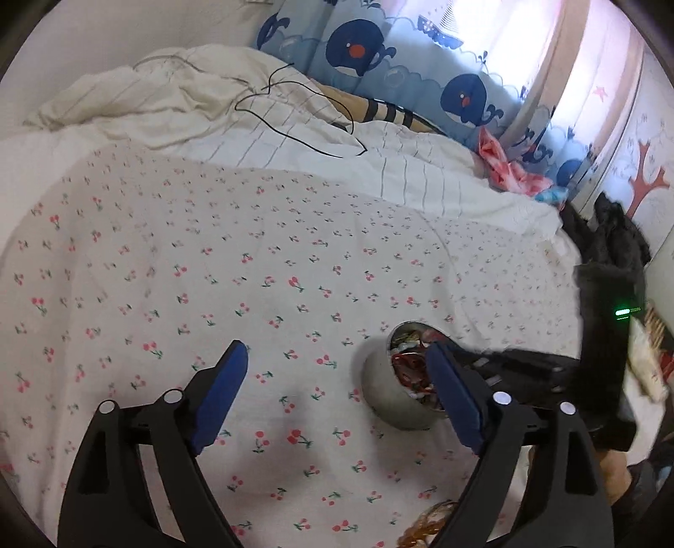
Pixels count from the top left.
Query: The point at (516, 310) and the round metal tin @ (383, 401): which of them is farther from the lens?
Result: The point at (516, 310).
Query: Pick the nearer of the point at (212, 349) and the cherry-print sheet @ (253, 261).
Result: The point at (212, 349).
Query: How far off is the rumpled white duvet @ (190, 106) from whoever took this picture?
Result: Around 17.2 inches.
